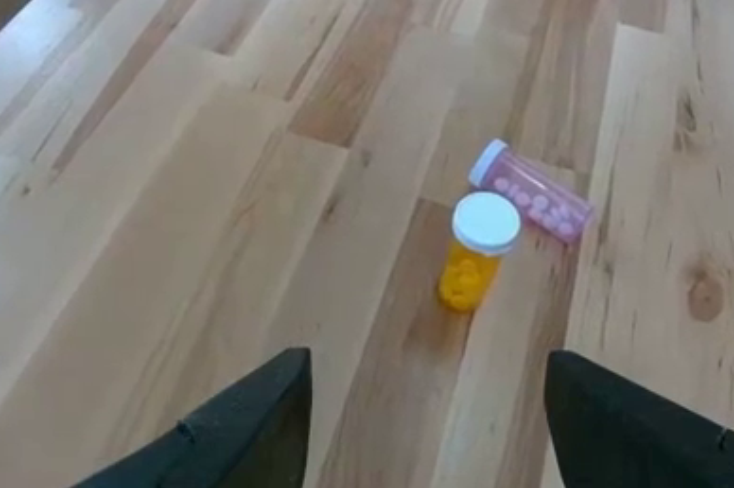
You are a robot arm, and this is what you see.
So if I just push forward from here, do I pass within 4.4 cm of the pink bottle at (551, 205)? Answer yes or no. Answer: no
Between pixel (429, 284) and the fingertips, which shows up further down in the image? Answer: the fingertips
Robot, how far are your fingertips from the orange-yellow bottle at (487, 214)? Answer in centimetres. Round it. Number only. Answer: 15
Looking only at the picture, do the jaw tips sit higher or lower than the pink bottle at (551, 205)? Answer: lower
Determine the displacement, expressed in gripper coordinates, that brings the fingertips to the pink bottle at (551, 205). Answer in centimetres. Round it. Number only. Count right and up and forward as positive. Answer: [8, -2, 22]
